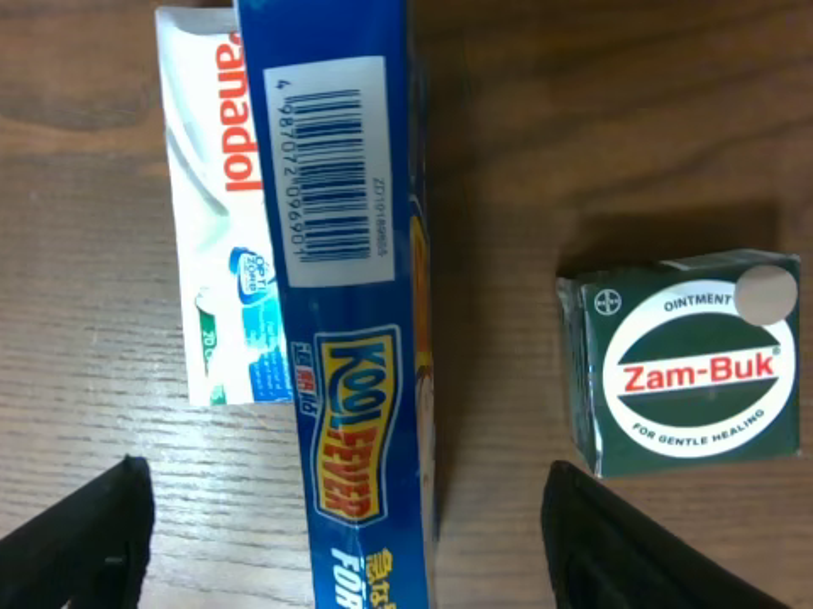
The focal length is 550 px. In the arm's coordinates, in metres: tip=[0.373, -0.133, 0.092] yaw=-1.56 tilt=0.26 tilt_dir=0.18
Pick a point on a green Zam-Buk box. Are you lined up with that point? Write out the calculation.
Green Zam-Buk box: pixel (683, 366)
Where the gripper would land: (346, 503)
Offset right in the picture ≈ 0.097 m
Offset up in the picture ≈ 0.005 m
Picture right, in the arm's axes = (cos(yaw), sin(yaw)) = (cos(-1.56), sin(-1.56)) = (0.011, -1.000)
Picture up, in the arm's axes = (-sin(yaw), cos(yaw)) = (1.000, 0.011)
Move = offset right · picture right + offset up · picture up = 0.097 · (0.011, -1.000) + 0.005 · (1.000, 0.011) = (0.006, -0.097) m
Goal = tip + move = (0.373, -0.133) + (0.006, -0.097) = (0.379, -0.230) m
Length of the move = √(0.006² + (-0.097)²) = 0.097 m
Lined up (within 0.02 m)? 0.097 ≥ 0.02, so no
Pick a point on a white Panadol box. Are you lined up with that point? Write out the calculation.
White Panadol box: pixel (214, 220)
Where the gripper would land: (346, 503)
Offset right in the picture ≈ -0.043 m
Offset up in the picture ≈ 0.046 m
Picture right, in the arm's axes = (cos(yaw), sin(yaw)) = (cos(-1.56), sin(-1.56)) = (0.011, -1.000)
Picture up, in the arm's axes = (-sin(yaw), cos(yaw)) = (1.000, 0.011)
Move = offset right · picture right + offset up · picture up = -0.043 · (0.011, -1.000) + 0.046 · (1.000, 0.011) = (0.046, 0.044) m
Goal = tip + move = (0.373, -0.133) + (0.046, 0.044) = (0.419, -0.089) m
Length of the move = √(0.046² + 0.044²) = 0.064 m
Lined up (within 0.02 m)? 0.064 ≥ 0.02, so no
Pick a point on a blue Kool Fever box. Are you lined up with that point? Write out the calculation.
Blue Kool Fever box: pixel (353, 254)
Where the gripper would land: (346, 503)
Offset right in the picture ≈ 0.001 m
Offset up in the picture ≈ 0.043 m
Picture right, in the arm's axes = (cos(yaw), sin(yaw)) = (cos(-1.56), sin(-1.56)) = (0.011, -1.000)
Picture up, in the arm's axes = (-sin(yaw), cos(yaw)) = (1.000, 0.011)
Move = offset right · picture right + offset up · picture up = 0.001 · (0.011, -1.000) + 0.043 · (1.000, 0.011) = (0.043, -0.001) m
Goal = tip + move = (0.373, -0.133) + (0.043, -0.001) = (0.416, -0.134) m
Length of the move = √(0.043² + (-0.001)²) = 0.043 m
Lined up (within 0.02 m)? 0.043 ≥ 0.02, so no
